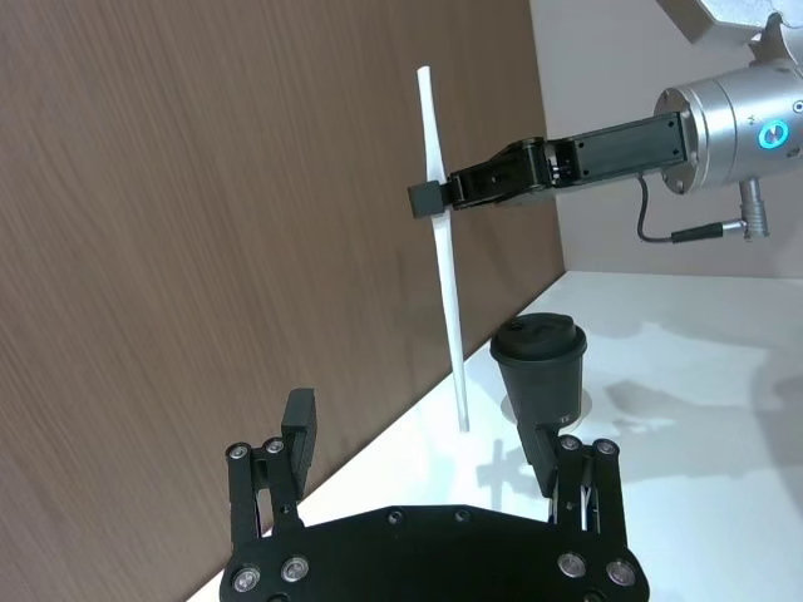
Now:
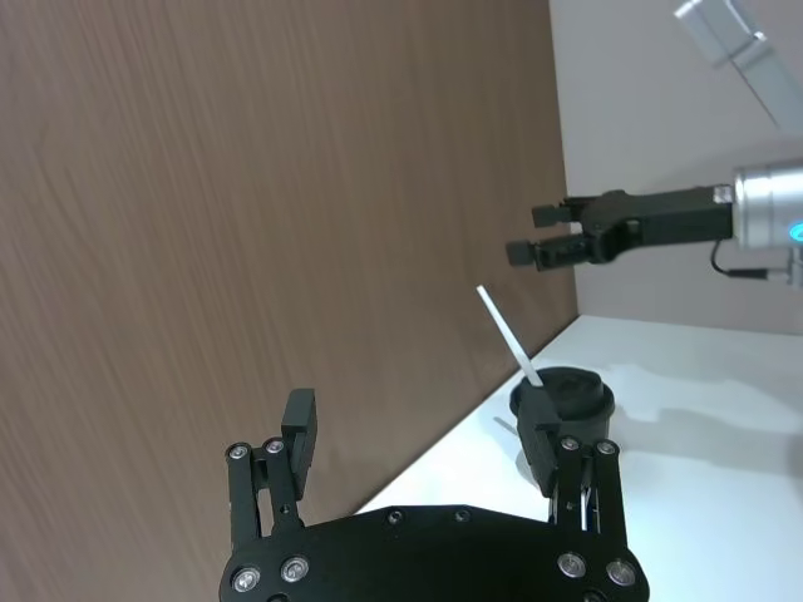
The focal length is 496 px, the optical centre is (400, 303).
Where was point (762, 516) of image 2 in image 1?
[723, 439]
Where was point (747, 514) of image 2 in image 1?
[709, 439]
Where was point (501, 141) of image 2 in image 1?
[478, 100]
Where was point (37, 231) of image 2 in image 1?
[35, 199]
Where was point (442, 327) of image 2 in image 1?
[427, 284]
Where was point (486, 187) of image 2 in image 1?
[465, 147]
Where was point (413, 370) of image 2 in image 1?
[400, 325]
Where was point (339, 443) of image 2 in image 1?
[332, 393]
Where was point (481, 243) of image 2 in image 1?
hidden
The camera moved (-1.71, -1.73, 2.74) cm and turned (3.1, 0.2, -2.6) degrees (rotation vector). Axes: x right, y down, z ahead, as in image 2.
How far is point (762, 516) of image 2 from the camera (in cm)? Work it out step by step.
In image 1: (723, 439)
Lens distortion: small
Without the rotation = (723, 439) rotated by (-3.1, -0.2, 2.6) degrees = (719, 483)
Disparity in x = 719 - 762 = -43 px
Pixels from centre = 719 - 400 = 319 px
Depth = (focal length * move right - pixels from centre * move ahead) / disparity = (496 * (-1.71) - 319 * 2.74) / (-43) = (-848.16 - 874.06) / (-43) = -1722.22 / (-43) = 40.1 cm
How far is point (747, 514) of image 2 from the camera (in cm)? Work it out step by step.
In image 1: (709, 439)
Lens distortion: small
Without the rotation = (709, 439) rotated by (-3.1, -0.2, 2.6) degrees = (705, 482)
Disparity in x = 705 - 747 = -42 px
Pixels from centre = 705 - 400 = 305 px
Depth = (focal length * move right - pixels from centre * move ahead) / disparity = (496 * (-1.71) - 305 * 2.74) / (-42) = (-848.16 - 835.7) / (-42) = -1683.86 / (-42) = 40.1 cm
